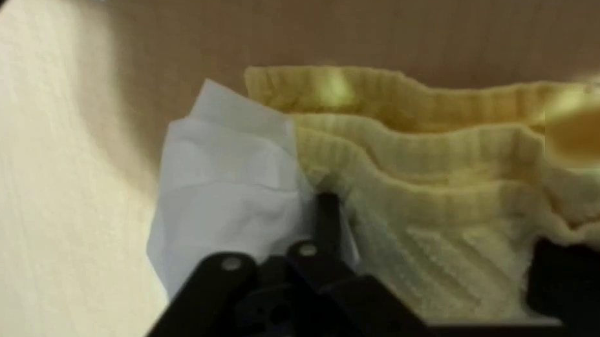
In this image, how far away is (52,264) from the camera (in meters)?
0.373

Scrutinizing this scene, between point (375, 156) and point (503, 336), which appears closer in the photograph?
point (503, 336)

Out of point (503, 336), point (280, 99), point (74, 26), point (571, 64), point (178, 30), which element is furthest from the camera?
point (74, 26)

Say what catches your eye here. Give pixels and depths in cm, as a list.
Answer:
- cloth (468, 147): 13.6 cm
- table (10, 198): 36.4 cm
- white sheet (222, 166): 16.4 cm

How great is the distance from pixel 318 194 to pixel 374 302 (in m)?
0.072

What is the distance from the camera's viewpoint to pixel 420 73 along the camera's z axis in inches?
5.77

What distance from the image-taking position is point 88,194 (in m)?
0.300

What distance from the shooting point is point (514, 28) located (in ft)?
0.412

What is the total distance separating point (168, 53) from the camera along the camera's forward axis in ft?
0.688

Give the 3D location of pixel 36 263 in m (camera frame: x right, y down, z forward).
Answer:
(-0.201, 0.074, 0.387)

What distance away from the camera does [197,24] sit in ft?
0.633

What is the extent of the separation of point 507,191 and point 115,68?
7.31 inches

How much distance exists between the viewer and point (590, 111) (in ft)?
0.394

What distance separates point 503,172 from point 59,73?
23.1cm

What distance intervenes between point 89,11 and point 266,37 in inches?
3.99

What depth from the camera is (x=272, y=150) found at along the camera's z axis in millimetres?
161

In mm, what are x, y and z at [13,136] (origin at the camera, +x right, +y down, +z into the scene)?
(-181, -20, 322)

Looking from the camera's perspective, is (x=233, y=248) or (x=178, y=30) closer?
(x=233, y=248)
